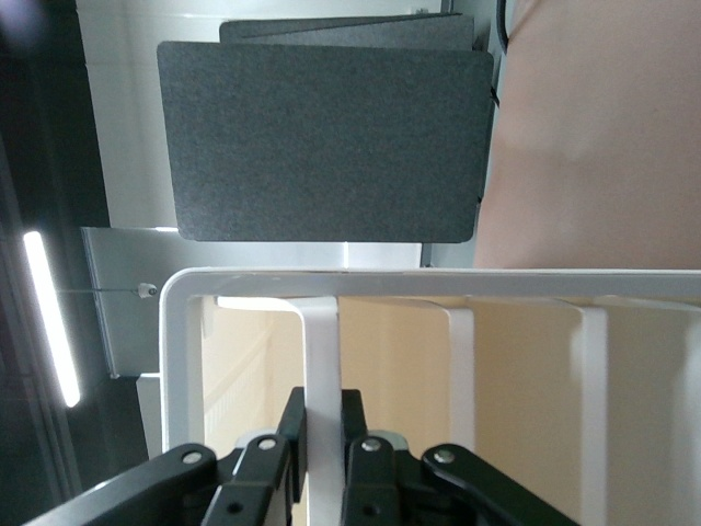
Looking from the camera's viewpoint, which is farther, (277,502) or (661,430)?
(661,430)

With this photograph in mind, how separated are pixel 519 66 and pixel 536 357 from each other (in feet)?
1.389

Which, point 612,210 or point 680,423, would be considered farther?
point 612,210

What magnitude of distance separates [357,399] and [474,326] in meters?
0.077

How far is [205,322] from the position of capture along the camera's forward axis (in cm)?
19.5

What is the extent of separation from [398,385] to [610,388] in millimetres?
117

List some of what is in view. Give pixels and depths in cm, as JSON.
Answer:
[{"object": "white handle bar", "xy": [322, 351], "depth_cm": 14.7}]

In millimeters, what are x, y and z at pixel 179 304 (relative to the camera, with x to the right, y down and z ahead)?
(-74, 15, 179)

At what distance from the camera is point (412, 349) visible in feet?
0.672

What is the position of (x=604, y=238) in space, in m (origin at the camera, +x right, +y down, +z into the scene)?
(0.202, -0.024, 0.340)

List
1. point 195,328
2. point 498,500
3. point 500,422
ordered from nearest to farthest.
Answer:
point 498,500 → point 195,328 → point 500,422

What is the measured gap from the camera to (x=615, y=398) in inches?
8.97

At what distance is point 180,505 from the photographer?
0.105 m

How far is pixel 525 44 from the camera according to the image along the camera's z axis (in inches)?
19.36

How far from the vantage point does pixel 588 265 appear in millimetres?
360

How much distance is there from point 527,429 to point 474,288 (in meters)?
0.082

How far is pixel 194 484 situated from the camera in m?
0.105

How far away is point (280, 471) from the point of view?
105 mm
